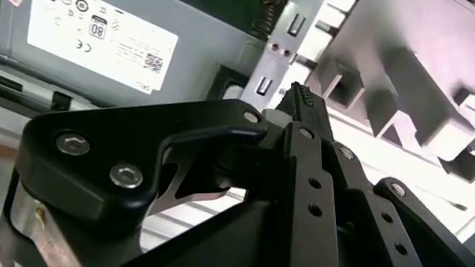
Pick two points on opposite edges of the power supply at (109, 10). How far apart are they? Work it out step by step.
Actual size: about 14.9 cm
Endpoints: (1, 8), (264, 13)
Size in the image = sqrt((264 - 1)^2 + (13 - 8)^2) = 263 px
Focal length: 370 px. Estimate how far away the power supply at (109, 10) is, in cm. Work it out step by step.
Depth = focal length * actual size / size in the image = 370 * 14.9 / 263 = 21.0 cm
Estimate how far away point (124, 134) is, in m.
0.086
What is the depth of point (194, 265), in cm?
6.7
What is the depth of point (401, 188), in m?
0.125
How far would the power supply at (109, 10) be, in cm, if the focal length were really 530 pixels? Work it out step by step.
Depth = focal length * actual size / size in the image = 530 * 14.9 / 263 = 30.0 cm
